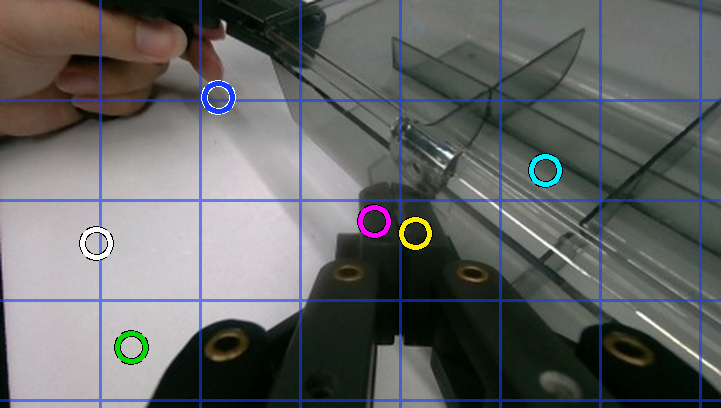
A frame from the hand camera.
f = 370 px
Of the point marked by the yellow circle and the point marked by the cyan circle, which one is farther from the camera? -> The point marked by the cyan circle.
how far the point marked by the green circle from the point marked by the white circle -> Looks like 2.2 in.
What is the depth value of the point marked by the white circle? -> It's roughly 6.2 in from the lens.
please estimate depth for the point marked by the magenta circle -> The point marked by the magenta circle sits about 3.4 in away.
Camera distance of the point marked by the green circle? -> Around 5.0 in.
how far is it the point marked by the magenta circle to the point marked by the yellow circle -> Straight line: 0.4 in.
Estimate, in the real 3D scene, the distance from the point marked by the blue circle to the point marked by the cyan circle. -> Roughly 6.8 in in a straight line.
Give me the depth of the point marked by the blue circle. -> It's about 8.3 in away.
